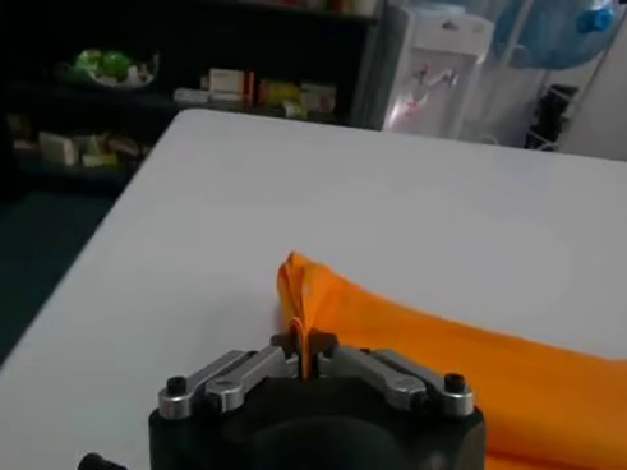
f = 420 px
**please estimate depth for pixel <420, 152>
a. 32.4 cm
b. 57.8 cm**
b.

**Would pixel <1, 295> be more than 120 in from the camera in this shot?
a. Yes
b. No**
b.

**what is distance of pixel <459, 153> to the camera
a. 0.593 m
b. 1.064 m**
a.

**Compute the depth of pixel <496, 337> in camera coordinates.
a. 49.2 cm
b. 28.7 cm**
b.

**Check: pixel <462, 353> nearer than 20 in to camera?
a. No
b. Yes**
b.

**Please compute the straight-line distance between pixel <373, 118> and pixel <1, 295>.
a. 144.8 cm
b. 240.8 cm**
a.

